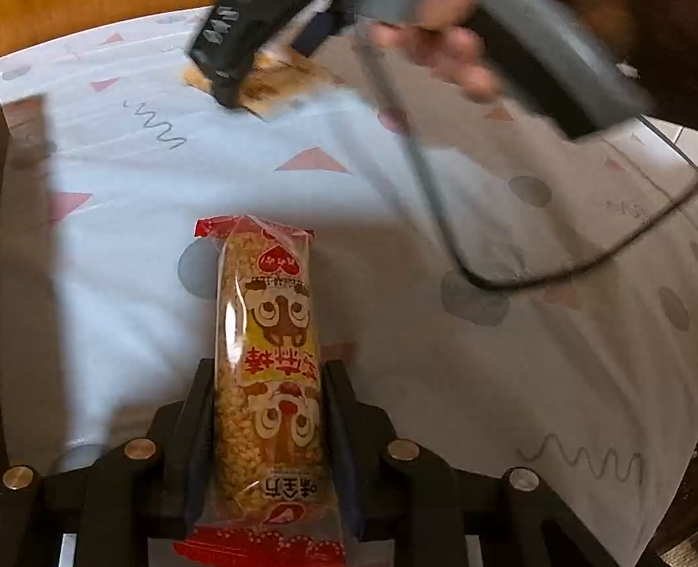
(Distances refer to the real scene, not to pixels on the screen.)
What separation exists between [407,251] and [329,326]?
0.169 ft

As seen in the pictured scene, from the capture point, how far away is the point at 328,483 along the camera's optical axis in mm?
94

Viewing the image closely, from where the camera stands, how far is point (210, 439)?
0.091 meters

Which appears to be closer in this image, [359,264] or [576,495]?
[576,495]

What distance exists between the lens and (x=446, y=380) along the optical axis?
136mm

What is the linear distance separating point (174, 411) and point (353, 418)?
0.043 meters

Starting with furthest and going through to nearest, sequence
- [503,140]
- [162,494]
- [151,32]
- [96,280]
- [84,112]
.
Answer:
[151,32]
[503,140]
[84,112]
[96,280]
[162,494]

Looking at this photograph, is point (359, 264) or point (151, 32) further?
point (151, 32)

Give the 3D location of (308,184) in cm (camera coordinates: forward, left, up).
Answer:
(18.9, 1.9, 4.7)

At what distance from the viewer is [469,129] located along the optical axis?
0.838 feet

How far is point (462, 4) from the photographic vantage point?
115 millimetres

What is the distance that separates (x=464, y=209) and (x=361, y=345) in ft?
0.320

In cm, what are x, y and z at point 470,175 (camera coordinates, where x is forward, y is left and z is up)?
(21.8, -7.0, 5.9)

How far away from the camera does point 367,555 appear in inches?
3.78

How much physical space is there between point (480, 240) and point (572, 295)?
0.052m

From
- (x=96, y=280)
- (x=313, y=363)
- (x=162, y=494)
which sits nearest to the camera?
(x=162, y=494)

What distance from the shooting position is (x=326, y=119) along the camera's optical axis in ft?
0.752

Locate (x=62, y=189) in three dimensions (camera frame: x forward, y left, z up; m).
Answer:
(0.160, 0.138, 0.045)

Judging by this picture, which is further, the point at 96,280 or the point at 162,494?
the point at 96,280

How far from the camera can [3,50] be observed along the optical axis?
27.4cm

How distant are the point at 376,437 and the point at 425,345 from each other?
6.1 centimetres

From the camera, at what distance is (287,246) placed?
12.5 centimetres

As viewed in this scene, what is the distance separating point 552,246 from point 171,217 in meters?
0.183
